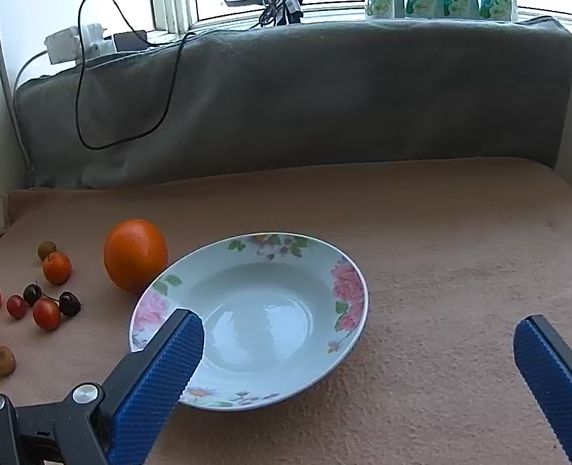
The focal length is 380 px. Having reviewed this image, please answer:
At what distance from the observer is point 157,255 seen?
1.106 ft

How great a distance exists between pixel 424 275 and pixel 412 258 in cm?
2.5

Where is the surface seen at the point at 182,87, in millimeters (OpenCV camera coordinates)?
(-133, -173, 426)

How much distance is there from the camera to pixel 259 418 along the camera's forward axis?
220 mm

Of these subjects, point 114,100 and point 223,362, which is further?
point 114,100

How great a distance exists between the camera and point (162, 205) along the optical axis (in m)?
0.478

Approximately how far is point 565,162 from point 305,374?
0.460m

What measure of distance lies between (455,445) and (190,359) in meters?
0.166

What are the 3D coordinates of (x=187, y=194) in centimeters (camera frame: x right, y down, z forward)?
(-13.2, -4.9, 48.7)

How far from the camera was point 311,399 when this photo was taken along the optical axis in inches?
8.92

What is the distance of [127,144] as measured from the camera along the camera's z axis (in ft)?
1.585

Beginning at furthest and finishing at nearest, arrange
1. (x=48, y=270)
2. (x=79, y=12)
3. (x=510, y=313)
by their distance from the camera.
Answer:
(x=79, y=12) → (x=48, y=270) → (x=510, y=313)

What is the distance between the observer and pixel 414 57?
37.1cm

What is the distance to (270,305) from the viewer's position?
0.301 m

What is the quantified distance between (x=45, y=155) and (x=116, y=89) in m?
0.213

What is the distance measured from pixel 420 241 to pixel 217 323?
19.8cm

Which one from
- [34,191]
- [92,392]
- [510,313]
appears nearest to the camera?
[92,392]

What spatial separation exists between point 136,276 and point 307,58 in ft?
0.949

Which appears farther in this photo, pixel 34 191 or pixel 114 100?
pixel 34 191

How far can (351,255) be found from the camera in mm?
343

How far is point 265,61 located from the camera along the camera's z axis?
0.394 metres

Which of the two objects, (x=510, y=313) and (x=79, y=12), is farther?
(x=79, y=12)

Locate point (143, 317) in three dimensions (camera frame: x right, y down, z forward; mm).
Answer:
(-114, 67, 277)
